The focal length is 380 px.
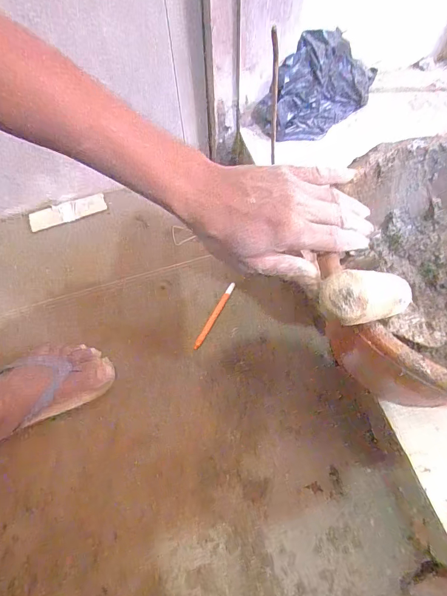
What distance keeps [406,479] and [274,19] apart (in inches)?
25.86

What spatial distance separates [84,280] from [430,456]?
60.1cm

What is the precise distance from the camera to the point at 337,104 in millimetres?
660

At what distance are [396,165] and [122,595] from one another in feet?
1.896

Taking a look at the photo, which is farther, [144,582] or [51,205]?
[51,205]

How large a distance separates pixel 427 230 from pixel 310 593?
1.477 ft

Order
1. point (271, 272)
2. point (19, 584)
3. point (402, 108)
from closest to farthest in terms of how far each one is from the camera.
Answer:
point (271, 272) < point (19, 584) < point (402, 108)

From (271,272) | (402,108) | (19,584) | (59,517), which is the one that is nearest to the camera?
(271,272)

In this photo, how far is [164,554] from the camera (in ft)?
1.564

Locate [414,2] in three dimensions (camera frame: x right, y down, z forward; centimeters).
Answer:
(32.8, -50.9, 65.5)

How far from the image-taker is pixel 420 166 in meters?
0.401

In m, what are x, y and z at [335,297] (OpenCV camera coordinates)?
(0.067, 0.000, 0.228)

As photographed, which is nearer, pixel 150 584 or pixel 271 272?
pixel 271 272

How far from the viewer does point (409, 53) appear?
0.718 metres

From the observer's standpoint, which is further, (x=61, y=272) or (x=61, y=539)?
(x=61, y=272)

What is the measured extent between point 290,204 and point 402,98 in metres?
0.583

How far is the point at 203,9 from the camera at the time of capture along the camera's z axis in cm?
56.3

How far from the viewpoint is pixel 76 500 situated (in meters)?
0.504

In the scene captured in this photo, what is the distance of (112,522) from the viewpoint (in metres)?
0.496

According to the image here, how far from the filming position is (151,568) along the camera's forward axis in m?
0.468

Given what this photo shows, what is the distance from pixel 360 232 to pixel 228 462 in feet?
1.203

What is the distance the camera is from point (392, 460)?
487 millimetres

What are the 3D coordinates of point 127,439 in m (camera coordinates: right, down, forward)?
(-0.139, 0.203, 0.549)
